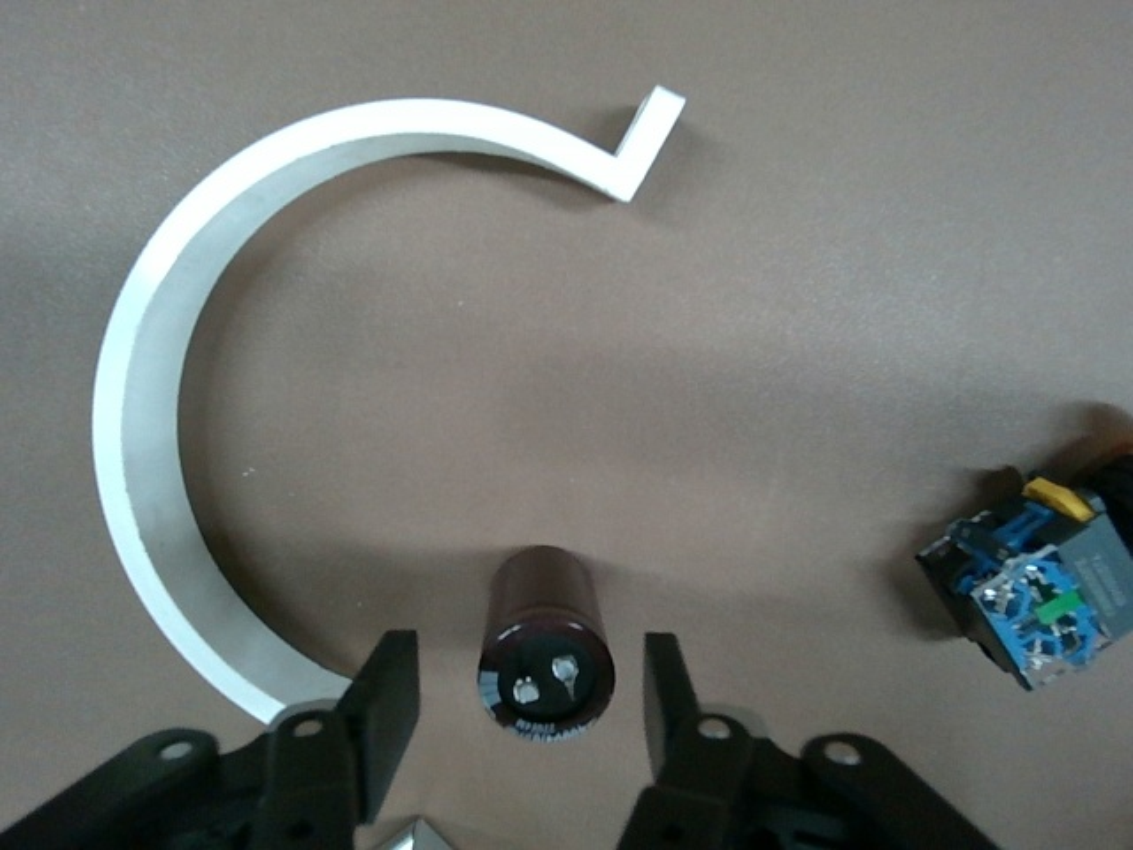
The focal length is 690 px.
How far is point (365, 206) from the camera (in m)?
0.170
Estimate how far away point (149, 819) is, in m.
0.095
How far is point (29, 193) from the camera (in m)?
0.166
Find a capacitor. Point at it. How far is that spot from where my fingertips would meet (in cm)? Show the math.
Where the fingertips would meet: pixel (529, 692), depth ≈ 16.4 cm
Capacitor: pixel (544, 656), depth ≈ 14.4 cm
Ahead = object depth - fingertip depth = 14.4 - 16.4 = -2.0 cm
Right of the fingertips ≈ 0.4 cm
Down from the fingertips ≈ -1.5 cm
Total distance = sqrt(ahead^2 + right^2 + down^2) = sqrt((-2.0)^2 + 0.4^2 + (-1.5)^2) = 2.5 cm
